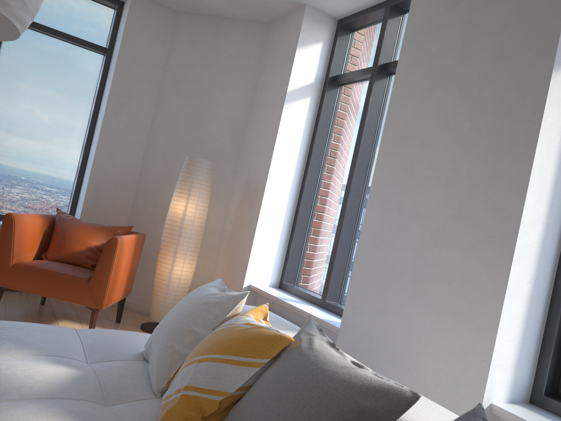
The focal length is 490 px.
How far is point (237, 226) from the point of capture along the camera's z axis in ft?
14.3

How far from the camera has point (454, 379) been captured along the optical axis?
2.18m

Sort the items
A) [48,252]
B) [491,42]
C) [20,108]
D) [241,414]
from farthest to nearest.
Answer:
[20,108] > [48,252] > [491,42] > [241,414]

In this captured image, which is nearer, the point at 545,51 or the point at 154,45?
the point at 545,51

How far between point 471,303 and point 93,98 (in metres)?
4.26

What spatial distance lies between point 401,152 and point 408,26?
0.80 meters

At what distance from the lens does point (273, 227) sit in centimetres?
412

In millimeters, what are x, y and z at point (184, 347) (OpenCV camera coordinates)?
(-375, 535, 1893)

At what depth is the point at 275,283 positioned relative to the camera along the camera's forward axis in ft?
13.7

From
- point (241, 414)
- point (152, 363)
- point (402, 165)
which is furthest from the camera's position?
point (402, 165)

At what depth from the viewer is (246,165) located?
4435 mm

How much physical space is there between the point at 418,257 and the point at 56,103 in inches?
157

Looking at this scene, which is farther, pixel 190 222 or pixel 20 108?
pixel 20 108

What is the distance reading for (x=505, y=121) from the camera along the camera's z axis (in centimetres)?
223

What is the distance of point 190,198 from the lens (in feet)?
13.6

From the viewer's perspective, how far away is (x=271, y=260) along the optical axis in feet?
13.6

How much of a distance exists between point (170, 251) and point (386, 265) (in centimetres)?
210

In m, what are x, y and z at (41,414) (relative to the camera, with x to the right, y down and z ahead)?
(-0.72, 0.61, 1.46)

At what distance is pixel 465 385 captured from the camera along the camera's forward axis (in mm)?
2130

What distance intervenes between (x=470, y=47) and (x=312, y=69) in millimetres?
1858

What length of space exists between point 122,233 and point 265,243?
120cm

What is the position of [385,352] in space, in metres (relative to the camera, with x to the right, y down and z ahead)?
(0.56, 0.75, 2.56)
